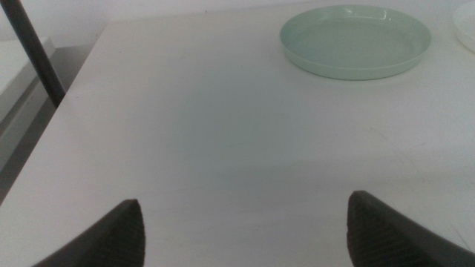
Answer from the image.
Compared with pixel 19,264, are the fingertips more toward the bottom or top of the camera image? top
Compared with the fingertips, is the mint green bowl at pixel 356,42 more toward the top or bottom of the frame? top
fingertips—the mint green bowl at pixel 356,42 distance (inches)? 15.5 inches
